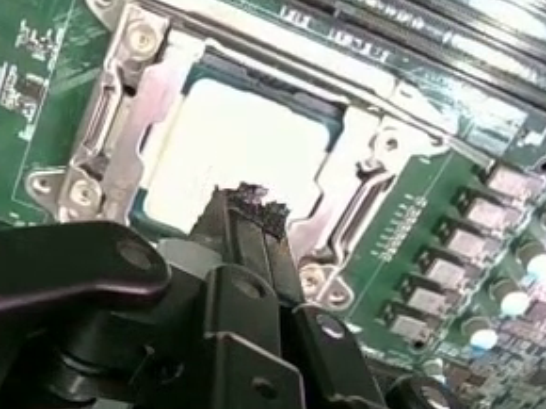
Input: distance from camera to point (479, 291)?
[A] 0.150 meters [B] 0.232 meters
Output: [B] 0.232 meters
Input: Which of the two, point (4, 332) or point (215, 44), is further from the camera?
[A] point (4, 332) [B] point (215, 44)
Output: [B] point (215, 44)
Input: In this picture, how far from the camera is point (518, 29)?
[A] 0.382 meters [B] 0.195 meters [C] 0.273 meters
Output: [B] 0.195 meters
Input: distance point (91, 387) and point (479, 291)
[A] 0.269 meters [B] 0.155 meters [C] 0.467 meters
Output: [B] 0.155 meters
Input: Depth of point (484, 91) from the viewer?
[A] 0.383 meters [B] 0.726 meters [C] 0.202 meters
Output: [C] 0.202 meters
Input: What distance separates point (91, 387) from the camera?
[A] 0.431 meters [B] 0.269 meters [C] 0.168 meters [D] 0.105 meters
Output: [D] 0.105 meters
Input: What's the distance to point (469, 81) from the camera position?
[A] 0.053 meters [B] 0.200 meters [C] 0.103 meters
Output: [B] 0.200 meters
